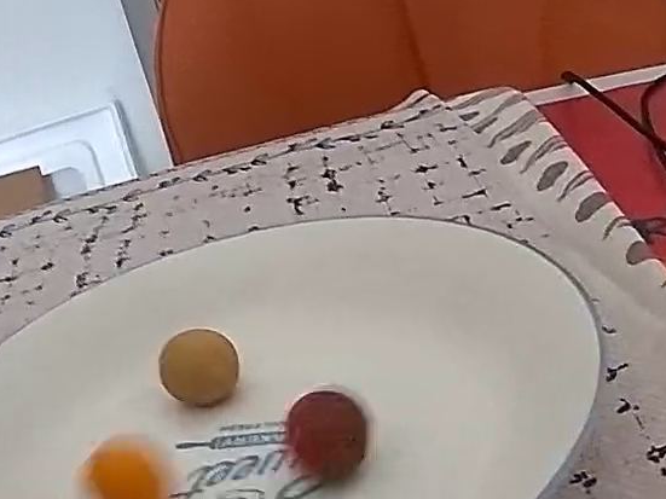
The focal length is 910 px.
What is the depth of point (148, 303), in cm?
33.0
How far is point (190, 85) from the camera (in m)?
0.725
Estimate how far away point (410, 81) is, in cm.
79.2
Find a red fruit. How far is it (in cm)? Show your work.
Position in the image: (324, 427)
Endpoints: (296, 402), (359, 465)
Size in the image = √((359 - 296)² + (465 - 402)²) = 89 px
Real size ≈ 2.5 cm
Distance from the camera = focal length · real size / size in the image = 910 · 2.5 / 89 = 25.6 cm
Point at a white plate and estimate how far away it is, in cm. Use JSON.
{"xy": [465, 344], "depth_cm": 26.9}
